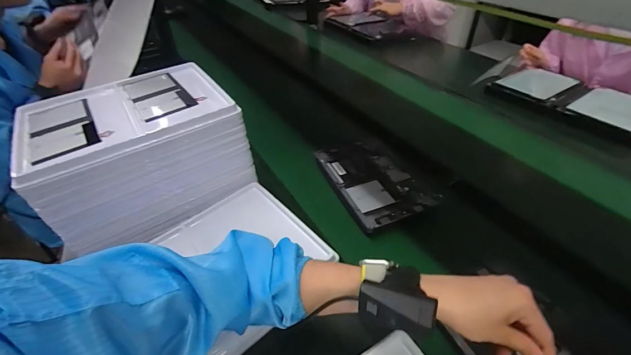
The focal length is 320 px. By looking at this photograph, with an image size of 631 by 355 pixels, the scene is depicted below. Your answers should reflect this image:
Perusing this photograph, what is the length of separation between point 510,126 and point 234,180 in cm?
76.9

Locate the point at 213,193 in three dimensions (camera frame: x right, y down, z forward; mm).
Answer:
(-192, 30, 599)

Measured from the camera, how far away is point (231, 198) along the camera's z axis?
0.614 metres

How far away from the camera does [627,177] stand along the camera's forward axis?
0.710 meters

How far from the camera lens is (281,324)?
35.9 cm

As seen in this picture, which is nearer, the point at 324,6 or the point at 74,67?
the point at 74,67

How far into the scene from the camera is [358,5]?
5.536ft

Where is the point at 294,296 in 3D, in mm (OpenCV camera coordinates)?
(-22, 127, 340)

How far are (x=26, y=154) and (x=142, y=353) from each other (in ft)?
1.221

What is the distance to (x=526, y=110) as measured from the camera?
2.877ft

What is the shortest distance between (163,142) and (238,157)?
0.136 meters

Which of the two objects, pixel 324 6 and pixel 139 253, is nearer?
pixel 139 253

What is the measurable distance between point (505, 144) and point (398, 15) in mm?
858

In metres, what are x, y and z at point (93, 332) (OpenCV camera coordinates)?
(-0.168, 0.117, 0.242)

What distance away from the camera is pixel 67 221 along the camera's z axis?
472 millimetres

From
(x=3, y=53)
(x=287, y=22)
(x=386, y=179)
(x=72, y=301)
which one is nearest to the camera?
(x=72, y=301)

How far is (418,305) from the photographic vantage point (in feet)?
0.931

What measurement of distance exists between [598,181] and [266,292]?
32.67 inches

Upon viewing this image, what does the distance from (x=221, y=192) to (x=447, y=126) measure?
22.55 inches

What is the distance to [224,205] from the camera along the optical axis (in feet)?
1.995

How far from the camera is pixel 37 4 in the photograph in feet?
3.648

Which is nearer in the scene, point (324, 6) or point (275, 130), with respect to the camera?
point (275, 130)

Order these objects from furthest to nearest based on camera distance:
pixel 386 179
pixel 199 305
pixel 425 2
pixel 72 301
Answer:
pixel 425 2, pixel 386 179, pixel 199 305, pixel 72 301
